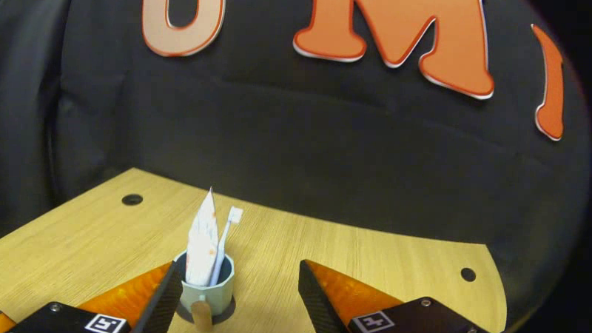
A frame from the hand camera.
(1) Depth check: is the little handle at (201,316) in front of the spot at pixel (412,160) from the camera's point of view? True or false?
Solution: True
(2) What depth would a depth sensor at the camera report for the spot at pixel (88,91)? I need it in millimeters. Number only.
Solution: 431
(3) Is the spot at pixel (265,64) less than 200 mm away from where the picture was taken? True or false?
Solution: False
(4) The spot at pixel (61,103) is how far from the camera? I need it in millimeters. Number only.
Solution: 407
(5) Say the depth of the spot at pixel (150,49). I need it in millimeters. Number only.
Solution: 366
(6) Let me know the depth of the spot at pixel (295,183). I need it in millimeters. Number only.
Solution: 476
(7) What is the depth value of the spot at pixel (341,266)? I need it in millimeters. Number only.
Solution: 427
